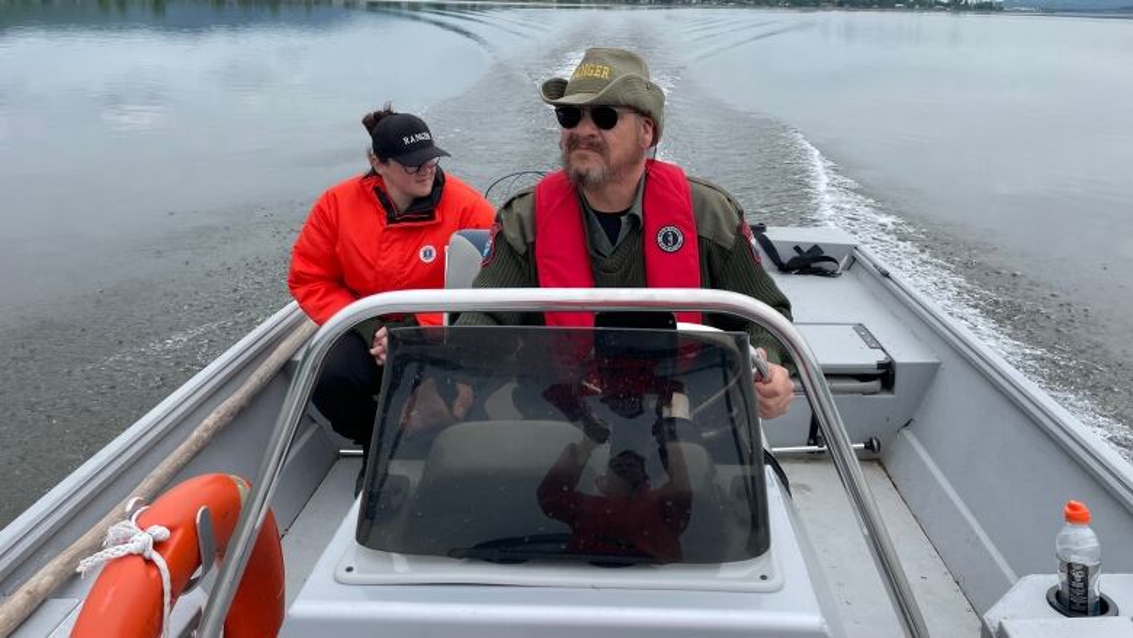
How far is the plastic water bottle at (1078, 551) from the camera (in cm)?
127.0
